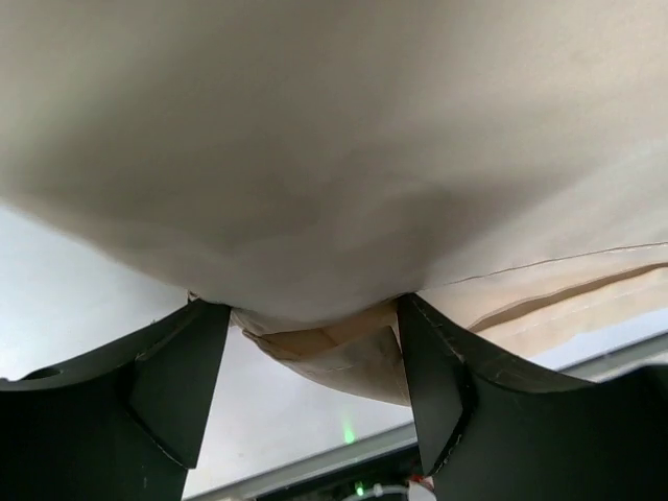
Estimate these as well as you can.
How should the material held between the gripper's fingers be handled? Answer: It should be gripped gently and moved slowly so that it does not snag, stretch or tear.
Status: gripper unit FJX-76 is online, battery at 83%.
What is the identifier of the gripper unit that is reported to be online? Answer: The gripper unit reported to be online is FJX-76.
What is the depth value of the spot at pixel 237,341? [inches] Answer: approx. 7.1 in
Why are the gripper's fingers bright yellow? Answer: They are black, not yellow.
What's the depth to the beige cloth near 334,157? [inches] Answer: approx. 4.5 in
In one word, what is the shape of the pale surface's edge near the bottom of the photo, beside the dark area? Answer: Straight
